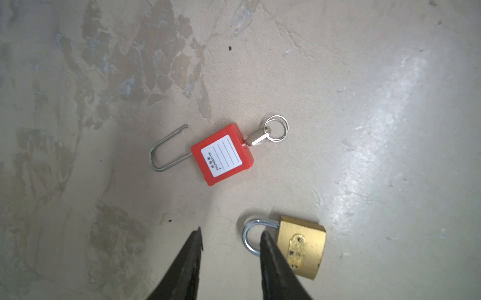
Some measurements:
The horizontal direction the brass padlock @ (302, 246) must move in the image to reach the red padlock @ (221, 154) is left.
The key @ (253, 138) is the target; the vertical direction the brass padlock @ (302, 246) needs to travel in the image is up.
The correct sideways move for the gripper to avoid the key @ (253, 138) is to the left.
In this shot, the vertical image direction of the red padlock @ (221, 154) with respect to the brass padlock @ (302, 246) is up.
